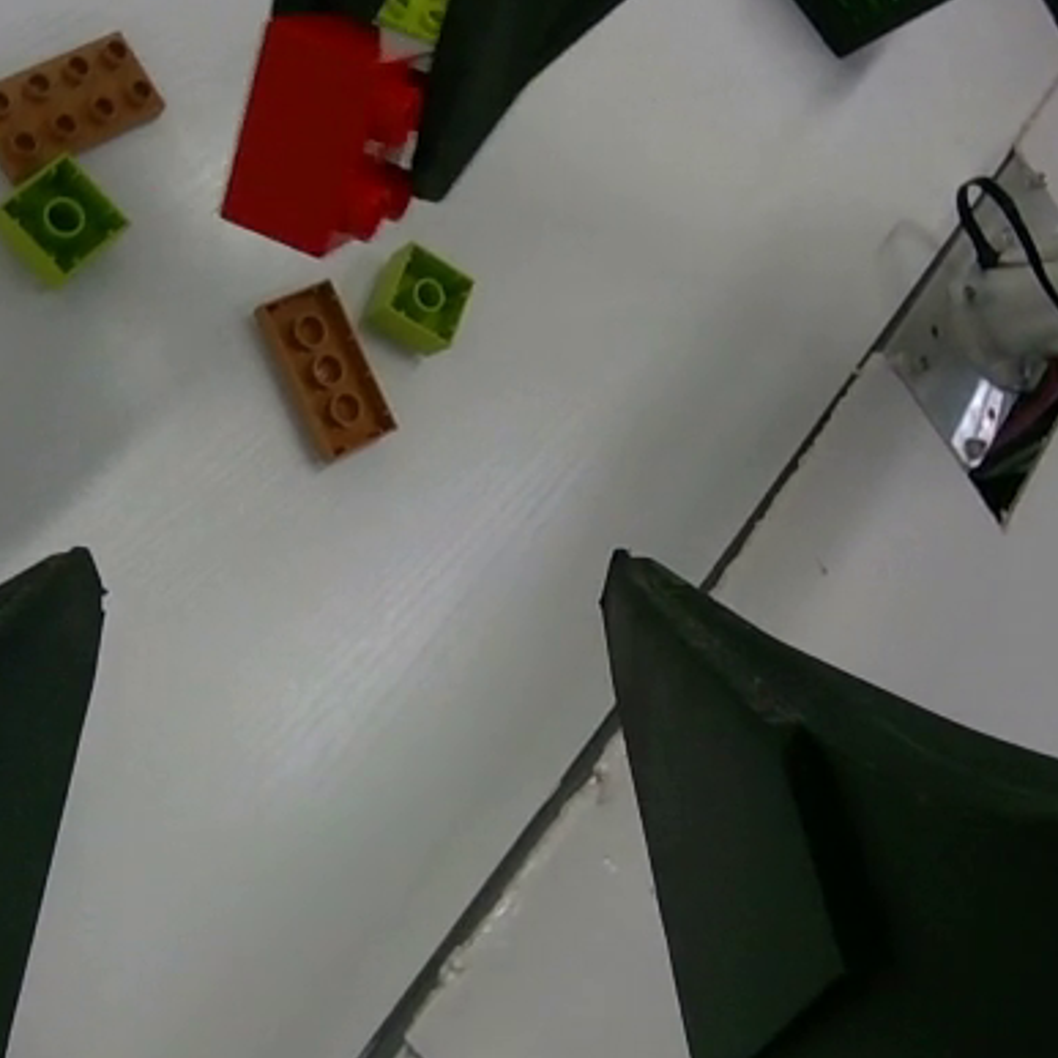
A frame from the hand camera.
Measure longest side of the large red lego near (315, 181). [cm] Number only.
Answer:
3.7
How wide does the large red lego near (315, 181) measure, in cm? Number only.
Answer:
2.4
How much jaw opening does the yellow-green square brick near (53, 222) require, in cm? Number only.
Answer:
3.5
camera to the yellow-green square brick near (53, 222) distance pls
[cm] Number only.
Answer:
36.4
